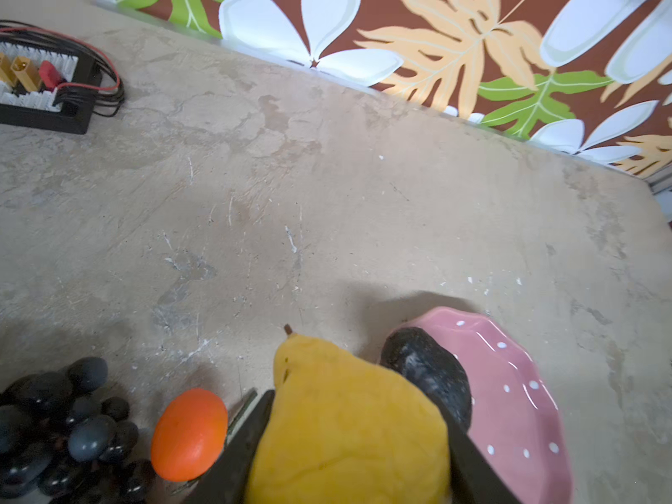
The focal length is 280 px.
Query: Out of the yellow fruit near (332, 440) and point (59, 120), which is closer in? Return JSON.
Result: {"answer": "yellow fruit near (332, 440)"}
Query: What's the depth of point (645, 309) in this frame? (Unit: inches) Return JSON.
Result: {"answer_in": 14.7}
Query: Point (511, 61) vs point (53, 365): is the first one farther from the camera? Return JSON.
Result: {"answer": true}
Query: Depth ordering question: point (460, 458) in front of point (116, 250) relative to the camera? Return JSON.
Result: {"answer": true}
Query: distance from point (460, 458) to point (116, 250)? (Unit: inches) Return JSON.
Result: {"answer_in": 9.7}
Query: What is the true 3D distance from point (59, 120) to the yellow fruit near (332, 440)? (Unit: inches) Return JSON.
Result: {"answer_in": 11.9}
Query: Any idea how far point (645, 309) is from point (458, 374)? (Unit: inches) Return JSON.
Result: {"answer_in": 15.7}
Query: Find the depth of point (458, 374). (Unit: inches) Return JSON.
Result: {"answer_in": 7.3}
